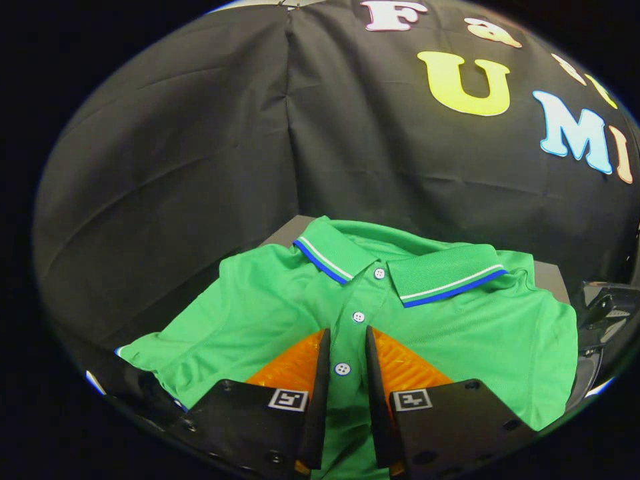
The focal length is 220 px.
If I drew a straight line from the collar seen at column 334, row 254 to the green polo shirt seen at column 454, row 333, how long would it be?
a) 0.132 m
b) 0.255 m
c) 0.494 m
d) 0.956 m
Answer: a
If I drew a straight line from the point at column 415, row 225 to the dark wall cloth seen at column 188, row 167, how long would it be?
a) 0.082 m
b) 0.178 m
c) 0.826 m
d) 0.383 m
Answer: c
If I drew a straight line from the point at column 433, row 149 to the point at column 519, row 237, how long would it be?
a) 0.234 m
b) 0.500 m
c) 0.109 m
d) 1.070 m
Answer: b
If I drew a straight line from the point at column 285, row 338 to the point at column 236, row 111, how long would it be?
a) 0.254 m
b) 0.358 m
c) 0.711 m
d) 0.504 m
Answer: c
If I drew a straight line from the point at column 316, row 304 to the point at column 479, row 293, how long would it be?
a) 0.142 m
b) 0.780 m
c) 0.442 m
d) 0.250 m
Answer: a
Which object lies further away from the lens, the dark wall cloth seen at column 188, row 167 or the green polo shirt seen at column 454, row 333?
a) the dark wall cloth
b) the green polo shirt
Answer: a
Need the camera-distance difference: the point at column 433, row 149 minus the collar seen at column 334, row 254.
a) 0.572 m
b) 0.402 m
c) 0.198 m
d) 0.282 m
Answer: b
